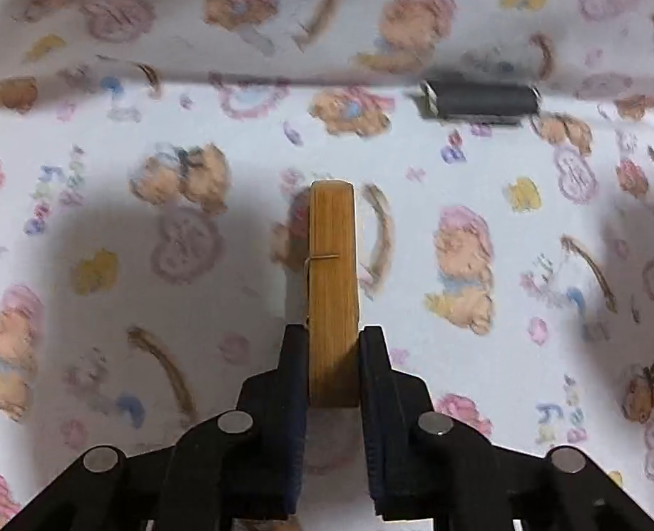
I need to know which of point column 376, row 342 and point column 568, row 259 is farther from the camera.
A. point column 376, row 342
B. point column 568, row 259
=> B
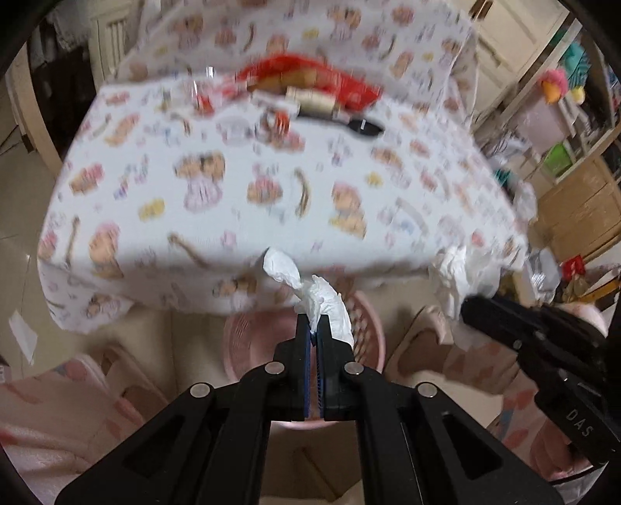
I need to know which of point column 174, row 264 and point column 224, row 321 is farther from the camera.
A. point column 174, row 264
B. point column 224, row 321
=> B
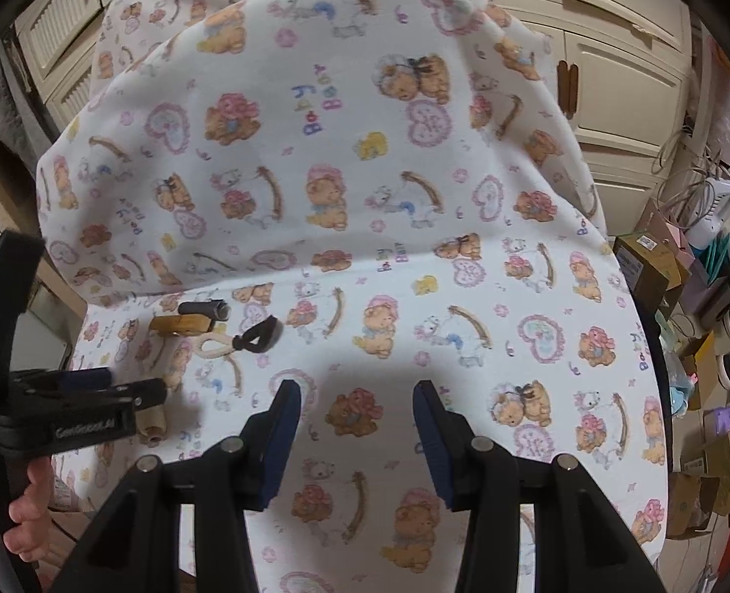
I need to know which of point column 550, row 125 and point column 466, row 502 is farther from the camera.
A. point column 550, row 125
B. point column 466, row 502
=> A
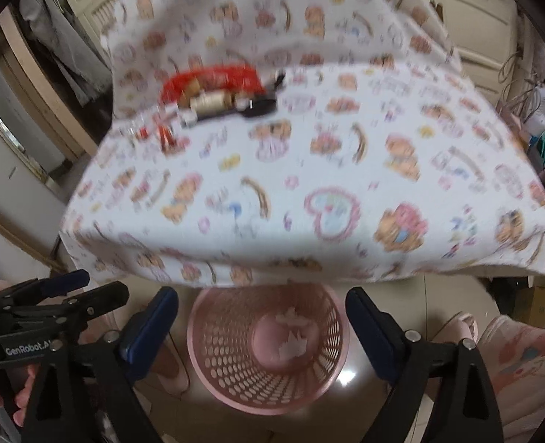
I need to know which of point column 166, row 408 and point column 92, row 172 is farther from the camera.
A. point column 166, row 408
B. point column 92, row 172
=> A
